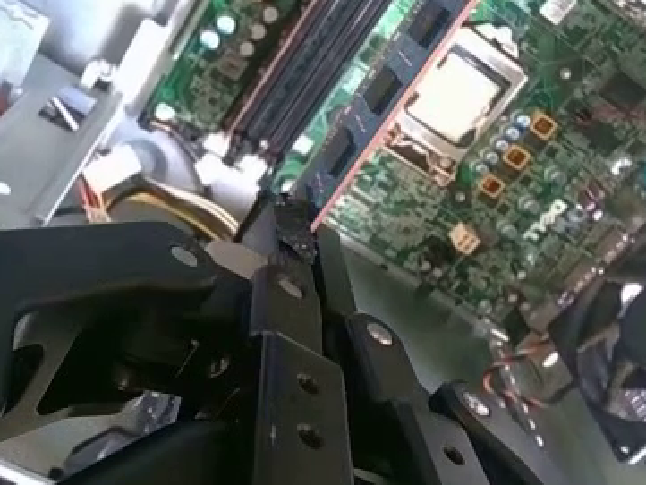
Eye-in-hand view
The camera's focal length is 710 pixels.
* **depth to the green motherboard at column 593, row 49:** 34 cm
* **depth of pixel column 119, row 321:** 10 cm
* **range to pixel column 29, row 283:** 8 cm
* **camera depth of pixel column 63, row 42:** 34 cm
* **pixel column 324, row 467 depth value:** 8 cm
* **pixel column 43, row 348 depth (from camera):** 9 cm
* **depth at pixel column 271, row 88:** 33 cm
